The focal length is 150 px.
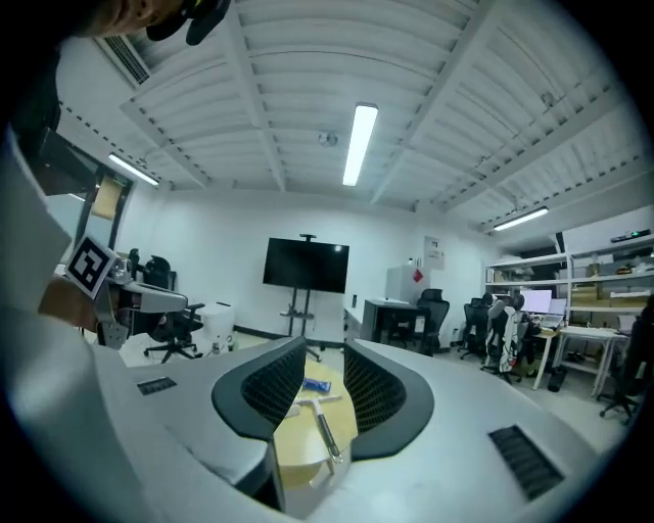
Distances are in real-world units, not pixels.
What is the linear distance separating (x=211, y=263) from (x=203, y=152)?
2.995 metres

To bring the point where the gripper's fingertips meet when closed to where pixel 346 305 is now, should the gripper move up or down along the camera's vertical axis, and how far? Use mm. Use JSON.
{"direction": "down", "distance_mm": 1088}

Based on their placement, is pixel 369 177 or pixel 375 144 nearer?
pixel 375 144

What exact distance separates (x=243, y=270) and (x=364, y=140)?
3.864m

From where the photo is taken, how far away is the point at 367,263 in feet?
13.199

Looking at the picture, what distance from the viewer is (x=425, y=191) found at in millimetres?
3707

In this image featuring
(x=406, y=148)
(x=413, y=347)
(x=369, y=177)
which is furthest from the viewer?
(x=369, y=177)

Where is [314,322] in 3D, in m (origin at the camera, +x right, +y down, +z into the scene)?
(-0.164, 1.535, 3.721)

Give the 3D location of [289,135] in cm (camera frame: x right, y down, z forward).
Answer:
(-62.3, -253.2, 257.9)

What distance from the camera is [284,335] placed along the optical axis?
3641 millimetres

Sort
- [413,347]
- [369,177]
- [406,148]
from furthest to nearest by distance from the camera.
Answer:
[369,177] > [406,148] > [413,347]

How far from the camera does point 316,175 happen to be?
385.4 cm

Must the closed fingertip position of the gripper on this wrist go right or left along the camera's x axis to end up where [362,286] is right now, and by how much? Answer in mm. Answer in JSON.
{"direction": "right", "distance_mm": 1084}

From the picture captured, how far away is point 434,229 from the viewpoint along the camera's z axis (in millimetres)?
4079

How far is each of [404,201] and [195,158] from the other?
6.322 meters

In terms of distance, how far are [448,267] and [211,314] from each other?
6343mm

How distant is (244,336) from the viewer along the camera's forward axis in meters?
3.438

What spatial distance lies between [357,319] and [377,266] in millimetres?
1975

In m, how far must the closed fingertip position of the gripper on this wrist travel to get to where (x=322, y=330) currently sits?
3.972

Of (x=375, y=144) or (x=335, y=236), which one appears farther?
(x=335, y=236)

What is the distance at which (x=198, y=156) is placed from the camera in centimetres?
304.3

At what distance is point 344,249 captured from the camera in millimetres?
3247

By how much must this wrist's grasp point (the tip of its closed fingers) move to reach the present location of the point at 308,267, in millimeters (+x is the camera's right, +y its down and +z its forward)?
(-260, 73, 3127)

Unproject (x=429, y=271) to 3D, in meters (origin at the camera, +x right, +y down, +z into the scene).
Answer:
(2.502, 0.232, 3.125)

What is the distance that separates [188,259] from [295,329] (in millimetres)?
3770

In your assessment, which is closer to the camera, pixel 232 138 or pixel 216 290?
pixel 232 138

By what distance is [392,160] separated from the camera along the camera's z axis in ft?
8.909
